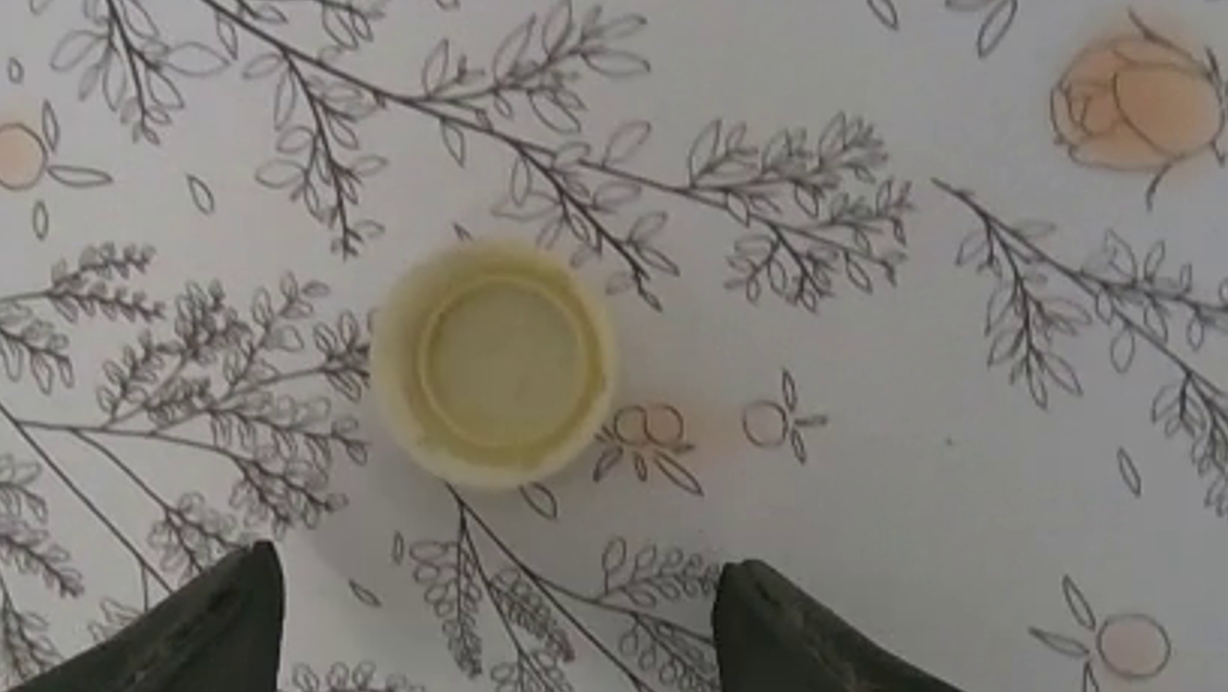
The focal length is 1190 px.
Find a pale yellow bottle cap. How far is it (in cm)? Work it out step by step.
Pixel: (495, 359)
Endpoints: (371, 364), (615, 364)
Size in pixels = 615 - 371 = 244 px
Real size ≈ 3.2 cm
Distance = focal length * real size / size in pixels = 1190 * 3.2 / 244 = 15.6 cm
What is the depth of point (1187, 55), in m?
0.139
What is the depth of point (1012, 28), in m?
0.142
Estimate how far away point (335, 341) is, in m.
0.159
